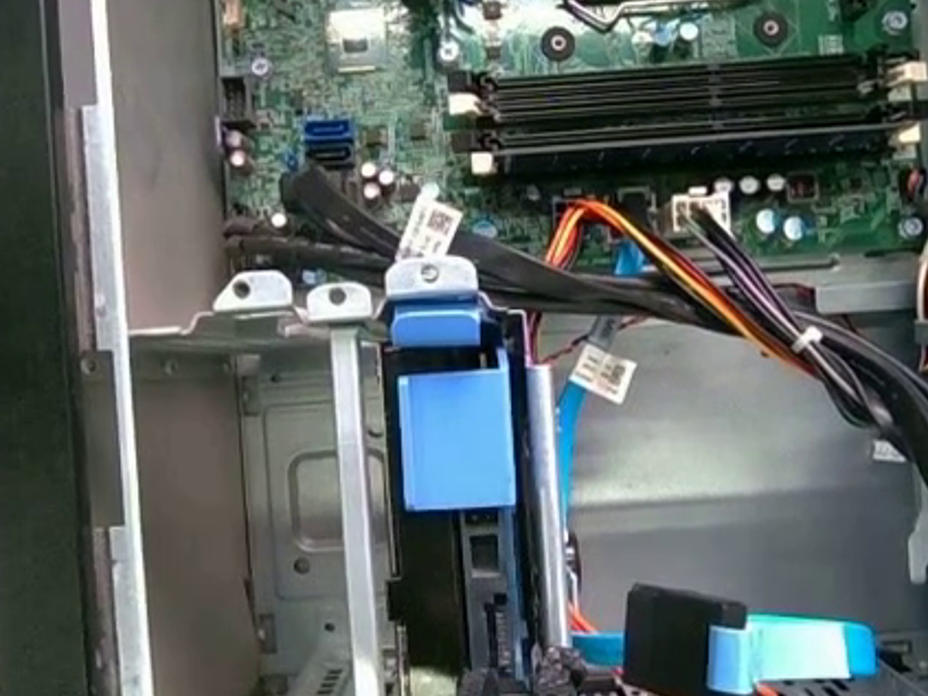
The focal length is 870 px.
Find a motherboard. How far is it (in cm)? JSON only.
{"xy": [503, 27], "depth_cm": 30.4}
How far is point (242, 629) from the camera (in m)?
0.287
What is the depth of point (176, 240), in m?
0.243
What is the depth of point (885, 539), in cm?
32.0
